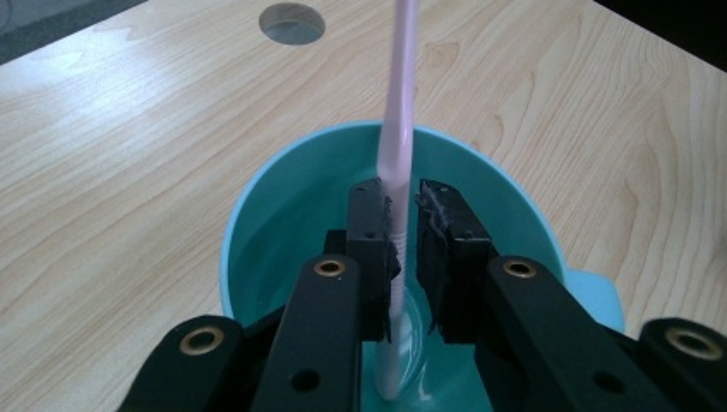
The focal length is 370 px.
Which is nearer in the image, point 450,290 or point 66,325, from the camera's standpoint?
point 450,290

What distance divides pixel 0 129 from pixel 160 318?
14.4 centimetres

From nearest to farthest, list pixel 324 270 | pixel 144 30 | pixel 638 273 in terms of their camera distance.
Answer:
pixel 324 270 < pixel 638 273 < pixel 144 30

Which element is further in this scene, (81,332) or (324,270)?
(81,332)

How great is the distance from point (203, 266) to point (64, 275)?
0.199ft

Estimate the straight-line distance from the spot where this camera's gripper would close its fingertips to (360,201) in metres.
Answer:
0.028

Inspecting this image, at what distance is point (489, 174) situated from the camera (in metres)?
0.116

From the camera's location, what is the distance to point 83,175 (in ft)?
0.643

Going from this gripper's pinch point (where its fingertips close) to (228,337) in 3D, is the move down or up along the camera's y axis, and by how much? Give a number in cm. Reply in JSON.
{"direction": "down", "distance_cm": 1.9}

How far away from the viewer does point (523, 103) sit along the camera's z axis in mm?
281

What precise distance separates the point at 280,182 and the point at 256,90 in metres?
0.160

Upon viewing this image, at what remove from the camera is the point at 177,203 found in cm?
19.7

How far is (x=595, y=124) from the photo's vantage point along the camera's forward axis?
28.4cm

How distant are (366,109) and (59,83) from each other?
18.8 cm

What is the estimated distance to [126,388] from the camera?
0.501 ft

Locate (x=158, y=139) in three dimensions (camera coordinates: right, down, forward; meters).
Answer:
(-0.119, -0.038, 0.214)

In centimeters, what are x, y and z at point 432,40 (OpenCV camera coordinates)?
(5.6, -13.5, 30.2)

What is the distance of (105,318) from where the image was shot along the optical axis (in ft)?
0.539

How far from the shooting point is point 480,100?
0.904ft

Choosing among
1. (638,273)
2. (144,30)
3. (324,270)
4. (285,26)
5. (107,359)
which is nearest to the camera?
(324,270)

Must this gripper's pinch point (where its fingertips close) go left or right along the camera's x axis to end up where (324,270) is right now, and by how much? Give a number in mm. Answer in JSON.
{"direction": "left", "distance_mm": 17}

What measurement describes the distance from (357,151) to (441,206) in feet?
0.108

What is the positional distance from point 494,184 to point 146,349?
0.520 ft

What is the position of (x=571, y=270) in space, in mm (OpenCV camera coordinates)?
(120, 37, 214)

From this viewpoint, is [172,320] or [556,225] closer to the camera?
[172,320]

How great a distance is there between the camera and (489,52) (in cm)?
30.6

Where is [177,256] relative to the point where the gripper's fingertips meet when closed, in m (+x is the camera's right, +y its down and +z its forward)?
(-0.102, 0.023, 0.071)
